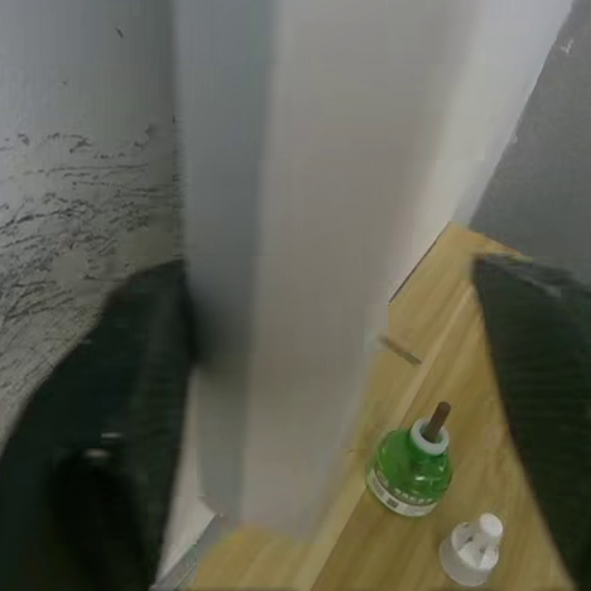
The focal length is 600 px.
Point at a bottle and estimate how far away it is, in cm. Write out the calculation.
Location: (410, 468)
Edge pixels: (372, 459), (449, 459)
Apparent size = 449 - 372 = 77 px
True size ~ 4.3 cm
Depth = focal length * true size / apparent size = 600 * 4.3 / 77 = 33.5 cm
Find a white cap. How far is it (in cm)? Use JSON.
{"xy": [470, 551], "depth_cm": 30.6}
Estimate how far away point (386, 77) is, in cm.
7.2
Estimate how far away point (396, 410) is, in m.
0.40
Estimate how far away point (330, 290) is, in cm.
7.9
